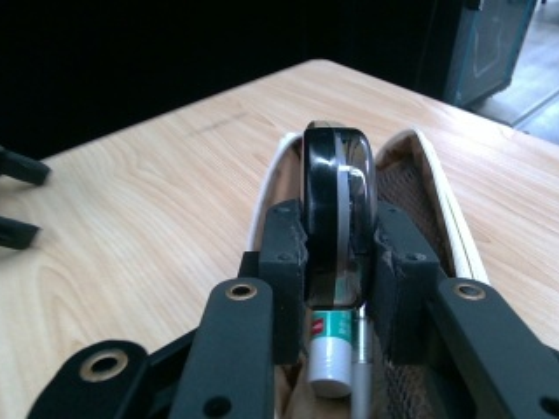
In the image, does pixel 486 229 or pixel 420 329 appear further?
pixel 486 229

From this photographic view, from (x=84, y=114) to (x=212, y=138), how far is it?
0.66 m

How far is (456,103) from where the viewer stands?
1.57m

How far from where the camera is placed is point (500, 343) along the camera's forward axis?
5.5cm

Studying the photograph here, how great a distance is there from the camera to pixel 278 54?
1.29 meters

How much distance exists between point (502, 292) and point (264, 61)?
1168 millimetres

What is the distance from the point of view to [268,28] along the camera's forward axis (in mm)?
1219

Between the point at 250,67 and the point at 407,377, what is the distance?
3.983ft

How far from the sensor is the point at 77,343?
264 mm

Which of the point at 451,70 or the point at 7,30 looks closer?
the point at 7,30

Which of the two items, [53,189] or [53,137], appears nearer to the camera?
[53,189]

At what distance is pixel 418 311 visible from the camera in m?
0.07

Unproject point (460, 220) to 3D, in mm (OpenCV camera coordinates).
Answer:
(84, 5, 170)

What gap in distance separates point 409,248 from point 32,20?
99.3 centimetres

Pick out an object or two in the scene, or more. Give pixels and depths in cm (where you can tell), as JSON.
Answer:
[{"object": "green-and-white tube", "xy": [329, 350], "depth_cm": 21.5}, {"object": "silver band", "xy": [334, 194]}]

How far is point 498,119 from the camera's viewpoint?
169.2 centimetres

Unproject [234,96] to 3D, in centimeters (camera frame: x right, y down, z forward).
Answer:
(-6.1, -15.8, 53.6)

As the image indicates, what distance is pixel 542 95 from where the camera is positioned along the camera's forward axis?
184.2 cm
